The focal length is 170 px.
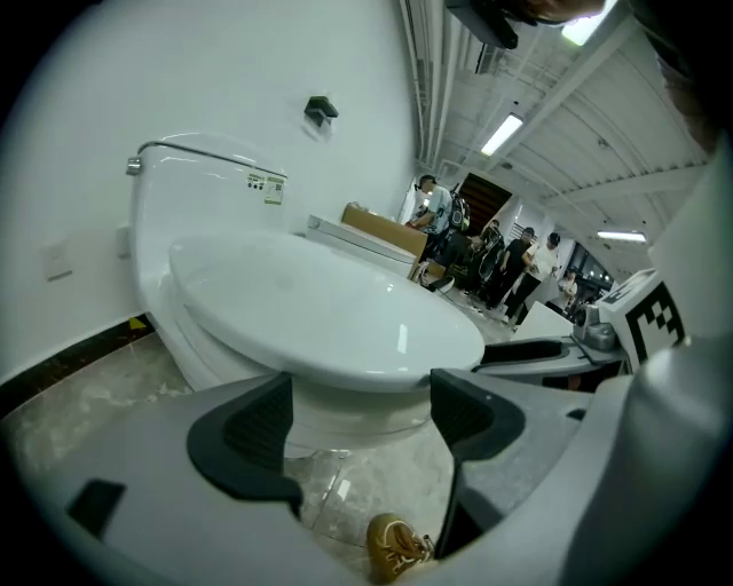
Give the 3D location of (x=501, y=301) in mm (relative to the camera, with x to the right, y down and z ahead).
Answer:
(3062, 294, 3322)

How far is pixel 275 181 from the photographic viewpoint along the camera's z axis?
38.8 cm

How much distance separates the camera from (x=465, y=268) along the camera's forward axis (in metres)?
3.514

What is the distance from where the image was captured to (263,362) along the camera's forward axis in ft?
0.266

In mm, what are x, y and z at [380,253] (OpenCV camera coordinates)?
(78, -184, 883)

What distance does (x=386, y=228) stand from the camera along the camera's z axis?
1.524 metres

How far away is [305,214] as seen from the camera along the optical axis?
1.064m

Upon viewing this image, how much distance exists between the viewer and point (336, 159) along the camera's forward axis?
41.90 inches

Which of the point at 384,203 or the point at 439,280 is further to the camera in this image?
the point at 384,203

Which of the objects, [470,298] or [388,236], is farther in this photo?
[470,298]

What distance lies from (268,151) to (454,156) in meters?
4.232

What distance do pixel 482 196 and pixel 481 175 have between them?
74.9cm

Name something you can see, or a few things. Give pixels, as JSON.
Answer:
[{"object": "toilet lid", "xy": [321, 308]}]

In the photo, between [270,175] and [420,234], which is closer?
[270,175]

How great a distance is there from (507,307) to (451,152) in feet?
12.097

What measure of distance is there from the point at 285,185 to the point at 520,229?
529.4cm

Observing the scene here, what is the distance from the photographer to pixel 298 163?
0.786 m

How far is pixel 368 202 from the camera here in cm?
204.3
